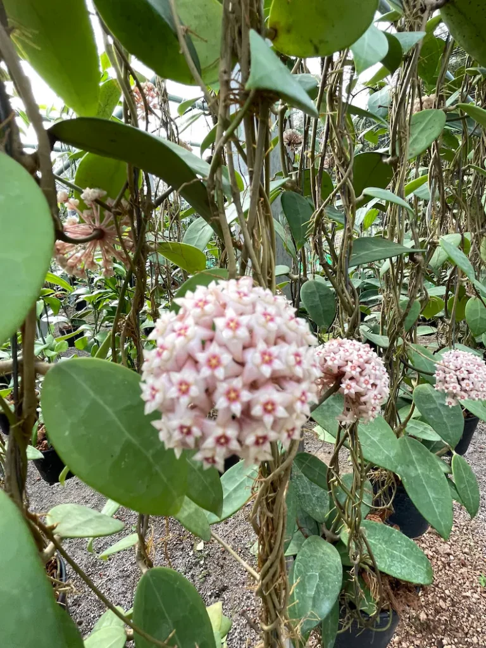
In this image, the depth of the surface at column 250, row 311 is roughly 21.9cm.
In this image, the depth of the pink flower cluster @ column 230, row 373 is roughly 20.9cm.
In this image, the depth of the green leaf @ column 138, row 154 is roughly 27.0cm.
In this image, the depth of the oval green leaf @ column 111, row 435 is roughly 24.1cm.
In this image, the depth of the surface at column 24, row 234 is roughly 21.7cm.
In this image, the depth of the surface at column 161, row 24 is roughly 29.2cm.
The camera depth at the surface at column 79, row 75 is 31.8cm.
The distance from the green leaf @ column 138, row 154 to the oval green leaf @ column 111, row 435 is 14.5cm.
